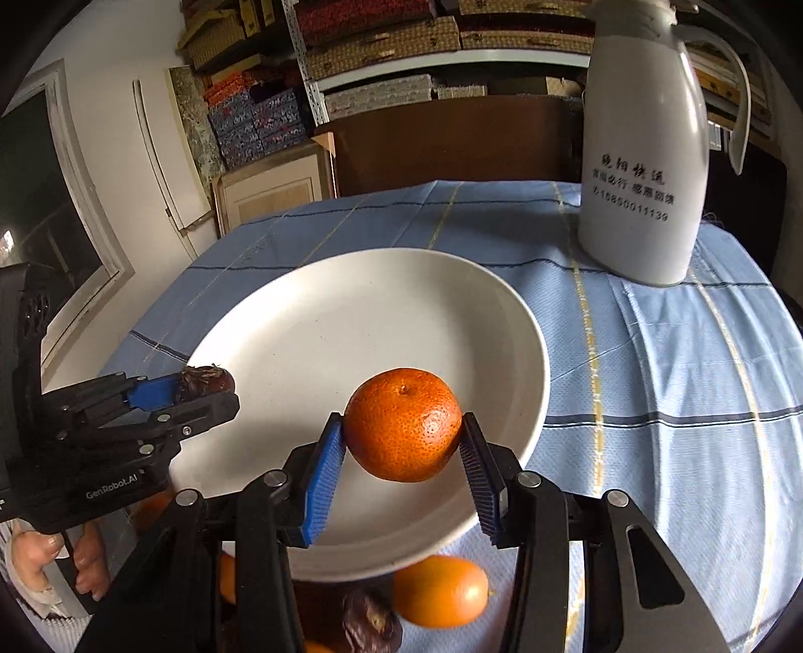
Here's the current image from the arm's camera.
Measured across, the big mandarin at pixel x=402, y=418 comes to four centimetres.
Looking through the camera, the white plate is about twenty-five centimetres away.
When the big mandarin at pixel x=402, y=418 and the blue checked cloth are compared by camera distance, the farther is the blue checked cloth.
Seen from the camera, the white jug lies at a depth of twenty-one centimetres.
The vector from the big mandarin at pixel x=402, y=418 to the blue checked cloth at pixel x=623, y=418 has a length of fourteen centimetres.
